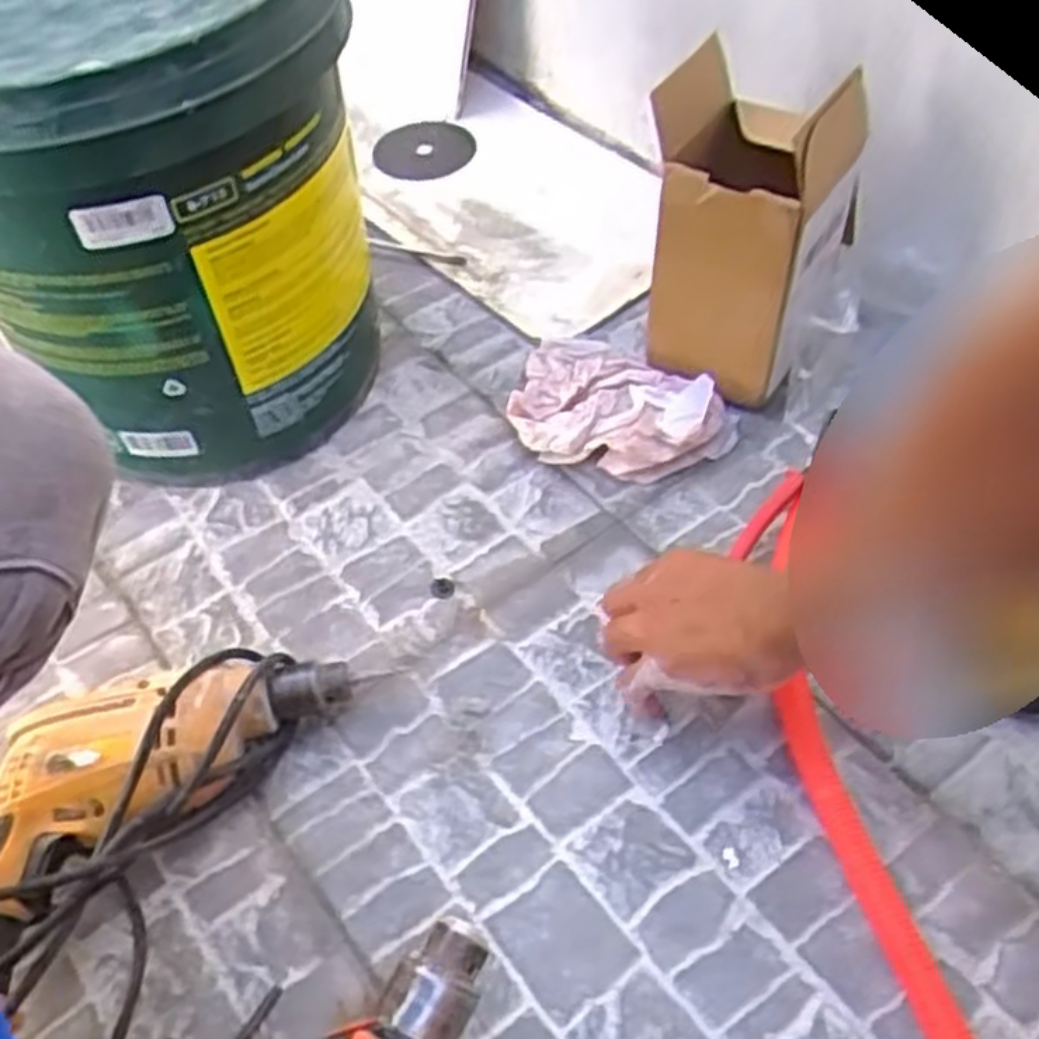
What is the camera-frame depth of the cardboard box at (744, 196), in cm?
72.8
